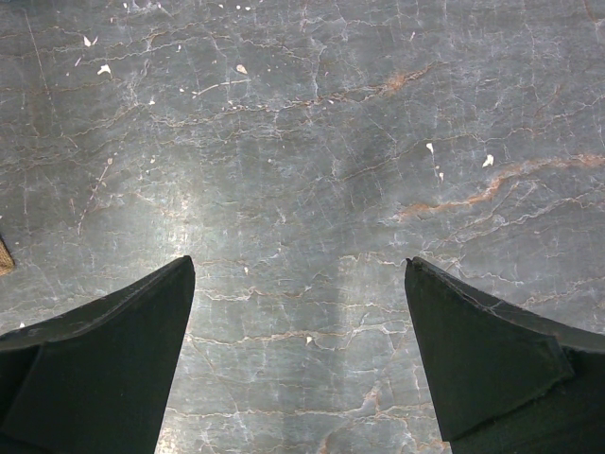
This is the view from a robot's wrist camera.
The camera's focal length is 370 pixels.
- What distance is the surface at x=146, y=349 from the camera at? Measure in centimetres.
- About 10.5 cm.
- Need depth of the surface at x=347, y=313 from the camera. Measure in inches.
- I'd estimate 12.2 in.
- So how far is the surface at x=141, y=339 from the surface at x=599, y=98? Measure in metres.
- Roughly 0.352 m.
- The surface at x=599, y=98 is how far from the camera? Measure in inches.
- It's about 11.1 in away.
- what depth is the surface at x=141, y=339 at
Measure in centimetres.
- Looks like 10.2 cm.
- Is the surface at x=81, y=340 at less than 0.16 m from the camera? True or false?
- true
